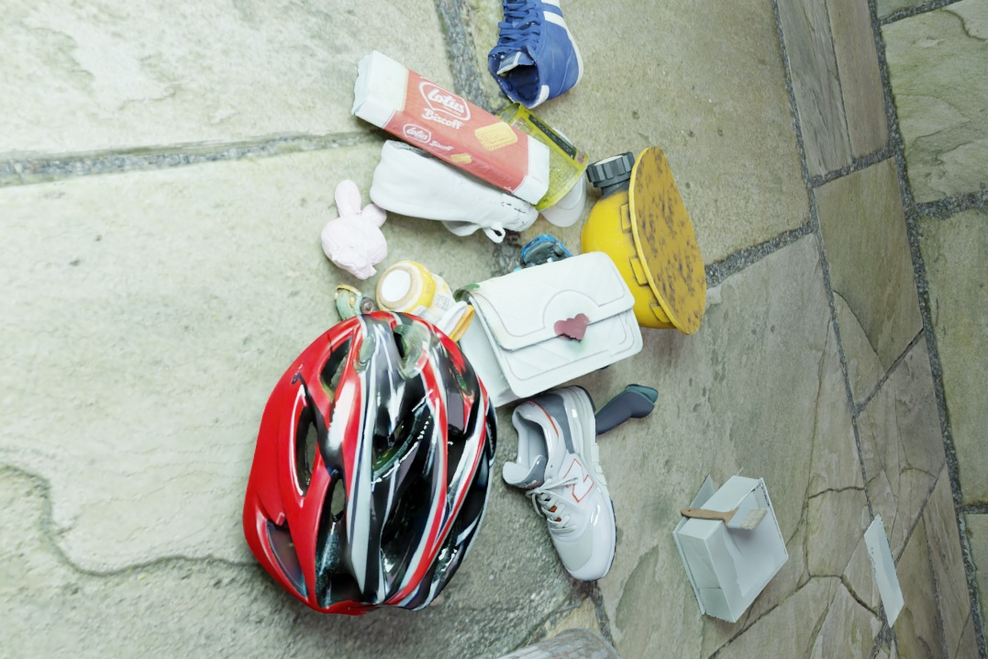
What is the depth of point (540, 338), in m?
0.922
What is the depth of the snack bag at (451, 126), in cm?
89.5
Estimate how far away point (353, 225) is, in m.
0.791
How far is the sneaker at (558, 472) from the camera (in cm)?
100.4
